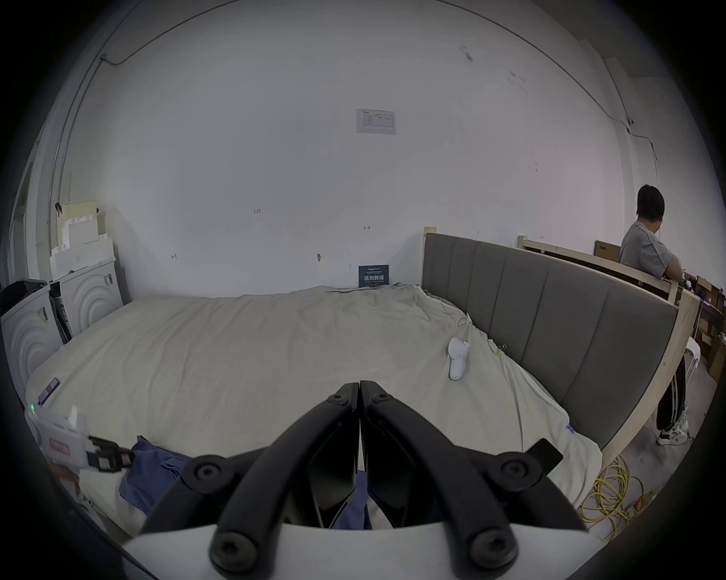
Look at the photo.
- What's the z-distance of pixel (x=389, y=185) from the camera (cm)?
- about 111.2 centimetres
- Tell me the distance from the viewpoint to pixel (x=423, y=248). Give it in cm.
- about 115.6 centimetres
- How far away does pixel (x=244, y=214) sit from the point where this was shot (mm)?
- about 1046 millimetres
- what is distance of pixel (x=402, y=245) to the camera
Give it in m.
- about 1.230 metres
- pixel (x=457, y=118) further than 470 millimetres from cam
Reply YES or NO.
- YES
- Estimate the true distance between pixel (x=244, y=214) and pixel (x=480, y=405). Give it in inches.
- about 52.4 inches
